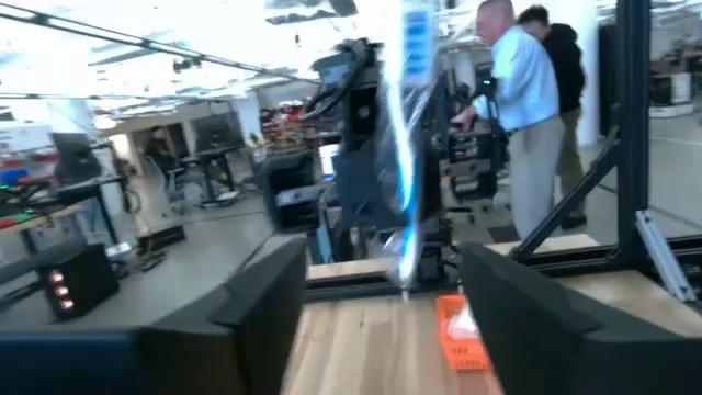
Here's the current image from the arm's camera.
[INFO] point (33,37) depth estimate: 3.9 metres
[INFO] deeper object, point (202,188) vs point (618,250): Point (202,188)
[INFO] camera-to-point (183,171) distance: 5.1 metres
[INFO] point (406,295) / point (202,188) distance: 5.1 metres
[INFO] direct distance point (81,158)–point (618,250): 4.5 metres
